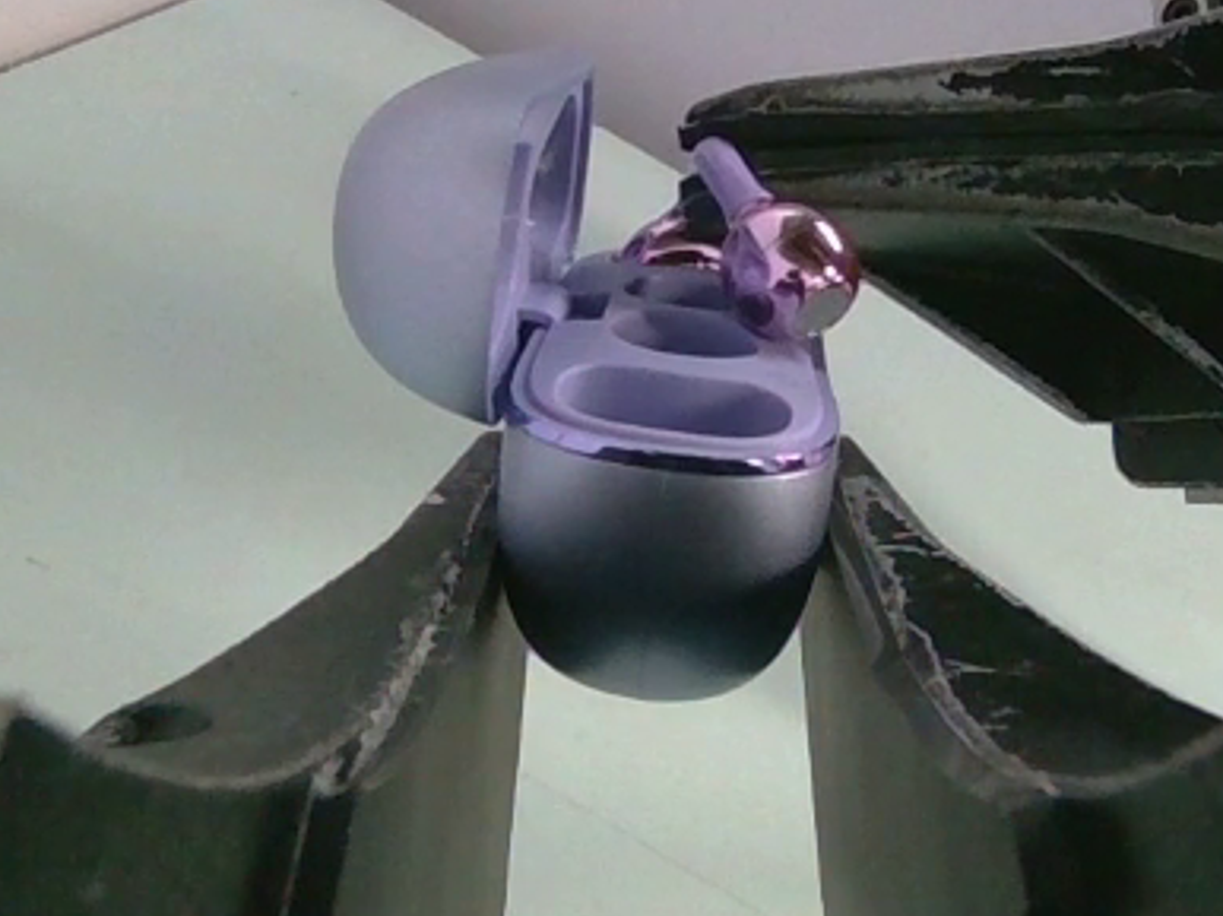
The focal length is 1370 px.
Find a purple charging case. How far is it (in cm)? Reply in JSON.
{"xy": [666, 416], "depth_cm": 12.1}
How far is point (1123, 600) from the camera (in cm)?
71.1
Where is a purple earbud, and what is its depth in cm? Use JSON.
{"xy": [787, 261], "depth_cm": 13.4}
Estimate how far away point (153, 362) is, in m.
0.596
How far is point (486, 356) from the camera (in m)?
0.134
